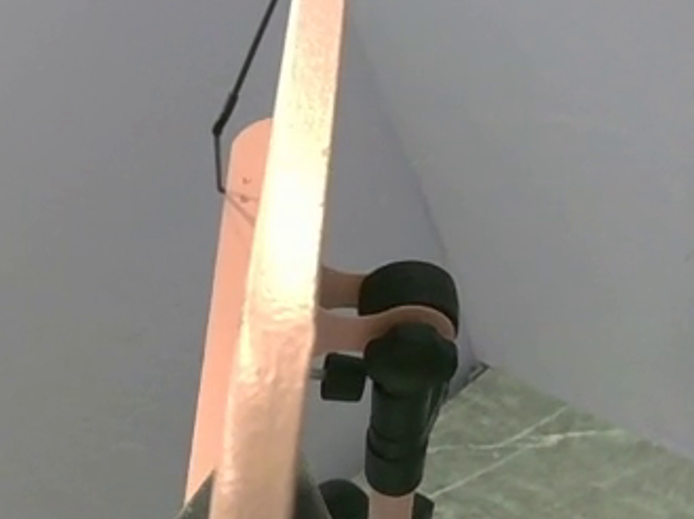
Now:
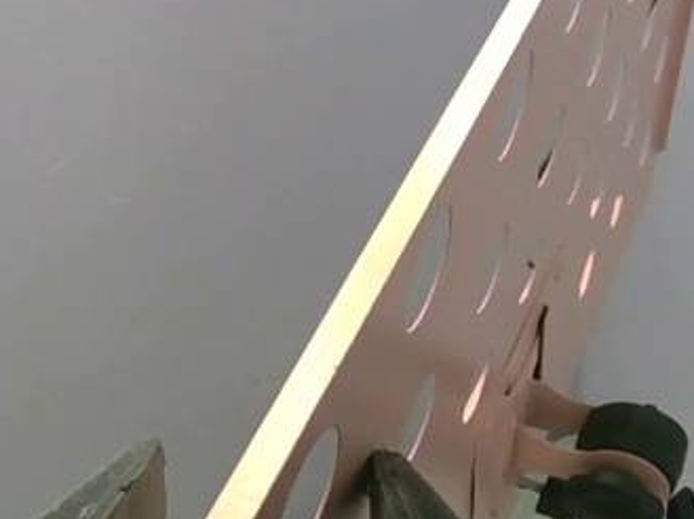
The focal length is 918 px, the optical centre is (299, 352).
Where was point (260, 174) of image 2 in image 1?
[58, 195]
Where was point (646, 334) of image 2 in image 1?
[505, 255]
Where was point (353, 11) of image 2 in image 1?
[103, 5]
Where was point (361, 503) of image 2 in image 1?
moved
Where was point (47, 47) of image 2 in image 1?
out of view
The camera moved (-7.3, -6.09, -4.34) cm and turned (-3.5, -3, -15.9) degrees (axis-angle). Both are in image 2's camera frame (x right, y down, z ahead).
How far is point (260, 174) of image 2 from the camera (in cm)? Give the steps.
Same point in image 1: (58, 195)
Lens distortion: small
With the camera's turn undone = (58, 195) rotated by (3.5, 3, 15.9) degrees = (165, 85)
Disparity in x = 165 − 260 = -95 px
Pixels from centre = 165 − 299 = -134 px
Depth = (focal length × move right − pixels from centre × move ahead) ÷ disparity = (918 × (-7.3) − (-134) × (-4.34)) ÷ (-95) = (-6701.4 − 581.56) ÷ (-95) = -7282.96 ÷ (-95) = 76.7 cm
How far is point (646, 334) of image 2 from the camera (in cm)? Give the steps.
Same point in image 1: (505, 255)
Lens distortion: small
With the camera's turn undone = (505, 255) rotated by (3.5, 3, 15.9) degrees = (584, 265)
Disparity in y = 265 − 334 = -69 px
Pixels from centre = 265 − 352 = -87 px
Depth = (focal length × move down − pixels from centre × move ahead) ÷ disparity = (918 × (-6.09) − (-87) × (-4.34)) ÷ (-69) = (-5590.62 − 377.58) ÷ (-69) = -5968.2 ÷ (-69) = 86.5 cm
